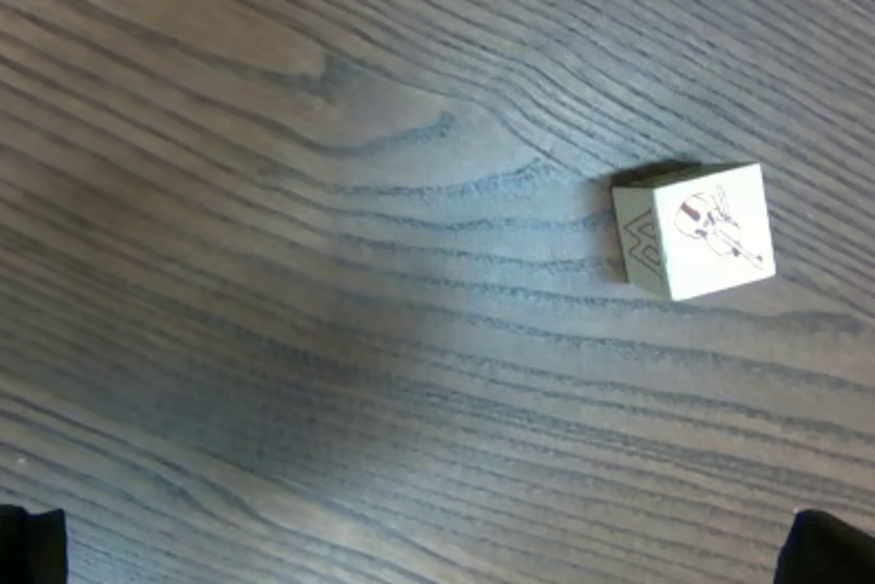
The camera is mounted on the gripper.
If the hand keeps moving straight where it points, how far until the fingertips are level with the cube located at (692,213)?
10.7 cm in the pointing direction.
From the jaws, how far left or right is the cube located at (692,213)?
7.9 cm to the right to line up with the cube located at (692,213).
